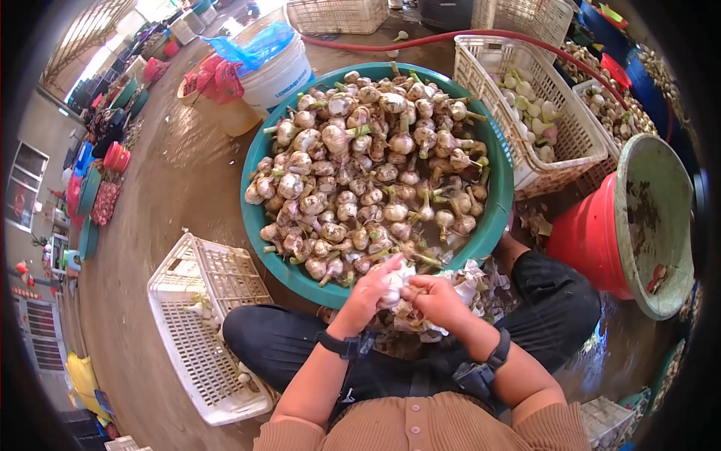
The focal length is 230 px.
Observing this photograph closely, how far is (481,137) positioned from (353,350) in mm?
649

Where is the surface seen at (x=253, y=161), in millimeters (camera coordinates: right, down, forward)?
(-312, -203, 632)

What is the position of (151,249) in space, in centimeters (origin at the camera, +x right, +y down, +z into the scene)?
(-125.6, 13.1, 98.5)

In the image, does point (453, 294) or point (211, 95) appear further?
point (211, 95)

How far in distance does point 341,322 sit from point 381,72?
734 millimetres

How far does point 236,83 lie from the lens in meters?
0.495

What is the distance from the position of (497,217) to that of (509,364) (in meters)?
0.338

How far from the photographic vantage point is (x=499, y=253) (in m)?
0.556

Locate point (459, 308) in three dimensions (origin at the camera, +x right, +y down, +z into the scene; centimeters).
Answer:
(14.8, 11.5, 29.7)

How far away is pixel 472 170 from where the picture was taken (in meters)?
0.529

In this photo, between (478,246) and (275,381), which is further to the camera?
(478,246)

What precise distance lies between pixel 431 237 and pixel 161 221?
4.664 feet

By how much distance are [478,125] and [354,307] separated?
24.52 inches

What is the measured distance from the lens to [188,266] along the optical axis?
0.632 m

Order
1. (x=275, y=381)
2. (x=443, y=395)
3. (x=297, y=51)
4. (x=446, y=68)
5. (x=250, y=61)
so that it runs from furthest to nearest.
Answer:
(x=446, y=68)
(x=297, y=51)
(x=250, y=61)
(x=275, y=381)
(x=443, y=395)

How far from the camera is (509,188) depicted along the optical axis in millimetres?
473

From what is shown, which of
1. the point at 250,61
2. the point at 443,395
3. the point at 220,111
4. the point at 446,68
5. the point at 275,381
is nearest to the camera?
the point at 443,395

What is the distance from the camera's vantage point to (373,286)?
308 millimetres

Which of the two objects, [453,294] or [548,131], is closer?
[453,294]

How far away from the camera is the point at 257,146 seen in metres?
0.639

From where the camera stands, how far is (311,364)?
303 millimetres

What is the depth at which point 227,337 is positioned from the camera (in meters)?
0.385

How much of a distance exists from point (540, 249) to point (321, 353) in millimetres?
742
